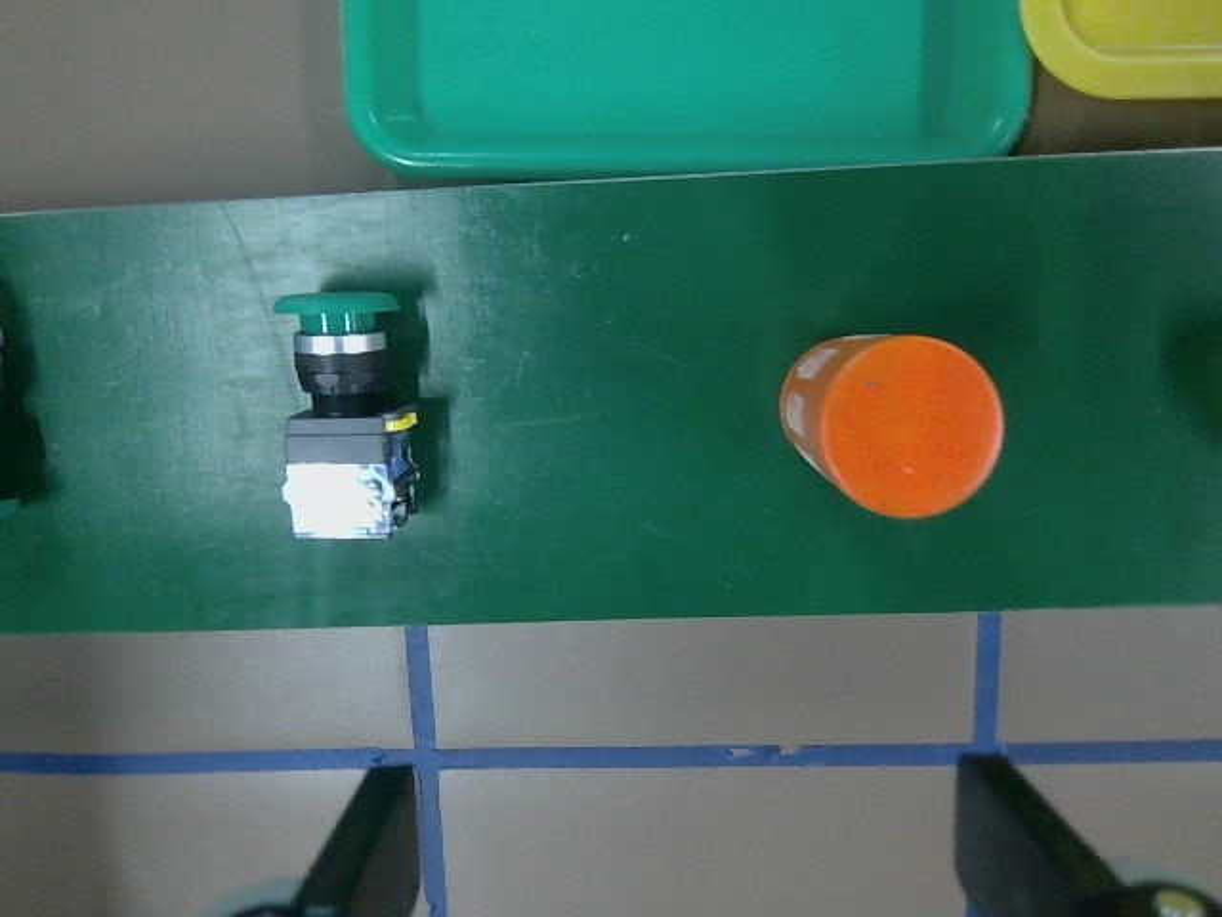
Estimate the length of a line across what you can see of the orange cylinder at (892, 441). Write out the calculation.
True size: about 4.4 cm
Edges: (892, 335), (892, 516)
Size in the image = 516 - 335 = 181 px
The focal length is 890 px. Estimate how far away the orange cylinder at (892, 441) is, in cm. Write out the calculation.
Distance from the camera = focal length * true size / size in the image = 890 * 4.4 / 181 = 21.6 cm
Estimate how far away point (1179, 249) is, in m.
0.283
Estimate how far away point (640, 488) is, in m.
0.303
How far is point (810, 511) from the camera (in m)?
0.301
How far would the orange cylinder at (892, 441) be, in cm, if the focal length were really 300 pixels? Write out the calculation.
Distance from the camera = focal length * true size / size in the image = 300 * 4.4 / 181 = 7.3 cm
